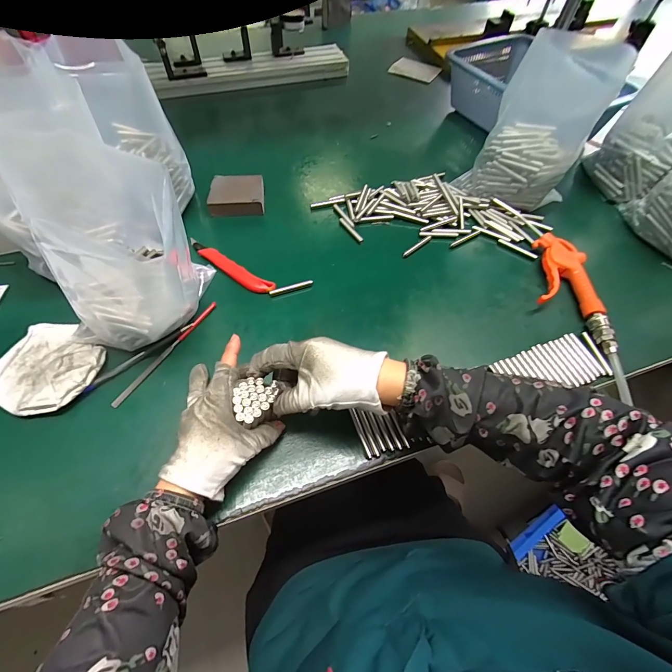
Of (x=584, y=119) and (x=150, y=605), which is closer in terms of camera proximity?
(x=150, y=605)

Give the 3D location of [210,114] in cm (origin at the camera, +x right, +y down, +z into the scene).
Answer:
(-28.7, -50.9, 78.6)

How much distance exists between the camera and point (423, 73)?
0.86m

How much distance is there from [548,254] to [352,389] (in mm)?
385

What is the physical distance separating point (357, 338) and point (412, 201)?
0.880ft

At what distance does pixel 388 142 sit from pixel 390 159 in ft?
0.15

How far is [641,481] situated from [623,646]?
0.304 ft

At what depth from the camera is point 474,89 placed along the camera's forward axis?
2.210 ft

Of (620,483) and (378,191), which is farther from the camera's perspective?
(378,191)

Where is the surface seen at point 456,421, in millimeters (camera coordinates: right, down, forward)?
(92, 65, 260)

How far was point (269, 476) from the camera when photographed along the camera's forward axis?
32.8 cm

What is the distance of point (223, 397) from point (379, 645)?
0.706 ft

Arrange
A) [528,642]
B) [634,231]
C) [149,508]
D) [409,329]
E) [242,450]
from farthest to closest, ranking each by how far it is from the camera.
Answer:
[634,231] > [409,329] > [242,450] > [149,508] > [528,642]

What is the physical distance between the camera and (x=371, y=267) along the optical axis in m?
0.48

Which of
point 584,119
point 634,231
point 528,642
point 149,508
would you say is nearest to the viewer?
point 528,642

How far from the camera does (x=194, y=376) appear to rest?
37.2 centimetres

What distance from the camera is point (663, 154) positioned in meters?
0.52

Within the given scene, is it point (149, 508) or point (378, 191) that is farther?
point (378, 191)

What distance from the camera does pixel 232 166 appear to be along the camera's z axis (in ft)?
2.07

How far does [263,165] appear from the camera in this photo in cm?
63.2

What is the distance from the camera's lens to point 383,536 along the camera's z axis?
48.5 centimetres

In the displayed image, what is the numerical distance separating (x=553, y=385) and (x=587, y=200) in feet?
1.77

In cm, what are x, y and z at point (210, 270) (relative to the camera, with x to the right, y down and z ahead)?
(-16.9, -8.8, 46.0)
